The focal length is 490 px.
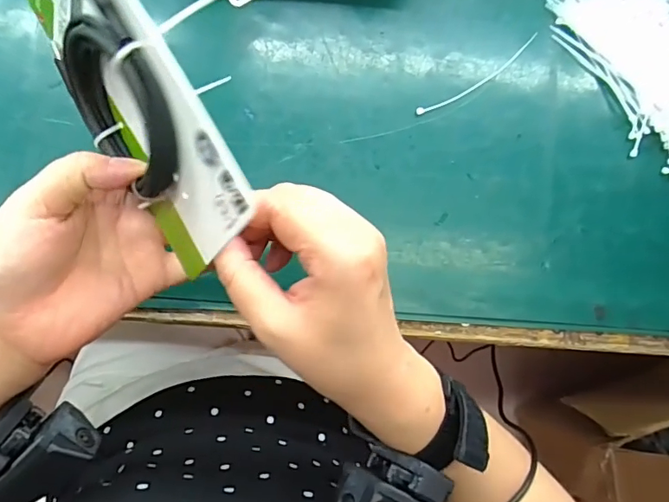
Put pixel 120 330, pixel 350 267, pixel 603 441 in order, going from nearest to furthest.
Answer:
1. pixel 350 267
2. pixel 120 330
3. pixel 603 441

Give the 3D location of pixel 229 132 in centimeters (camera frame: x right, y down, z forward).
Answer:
(-7.4, -8.3, 34.3)

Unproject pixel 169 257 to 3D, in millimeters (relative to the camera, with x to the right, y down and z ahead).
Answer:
(-90, 4, 266)

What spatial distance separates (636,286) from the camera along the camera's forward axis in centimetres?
37.4

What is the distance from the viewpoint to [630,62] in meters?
0.39

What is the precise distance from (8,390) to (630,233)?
422 mm

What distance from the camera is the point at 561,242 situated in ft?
1.22

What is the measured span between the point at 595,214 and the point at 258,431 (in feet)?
1.00

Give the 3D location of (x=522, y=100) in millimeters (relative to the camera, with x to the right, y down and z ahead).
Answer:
(145, -116, 382)

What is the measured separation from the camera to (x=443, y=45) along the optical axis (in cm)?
37.9

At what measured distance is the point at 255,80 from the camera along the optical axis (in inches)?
13.95

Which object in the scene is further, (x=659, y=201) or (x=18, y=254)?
(x=659, y=201)

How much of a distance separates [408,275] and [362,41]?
180 mm

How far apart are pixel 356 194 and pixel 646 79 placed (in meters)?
0.24

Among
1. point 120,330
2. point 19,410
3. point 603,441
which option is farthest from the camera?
point 603,441

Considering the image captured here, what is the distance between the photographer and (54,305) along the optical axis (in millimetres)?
229

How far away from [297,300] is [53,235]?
11.5 centimetres

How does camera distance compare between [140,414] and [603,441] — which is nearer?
[140,414]

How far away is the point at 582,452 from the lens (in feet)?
2.97

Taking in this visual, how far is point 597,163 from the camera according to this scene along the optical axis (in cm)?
38.2

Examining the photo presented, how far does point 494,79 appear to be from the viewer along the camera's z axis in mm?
381

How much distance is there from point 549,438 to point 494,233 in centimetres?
80.4
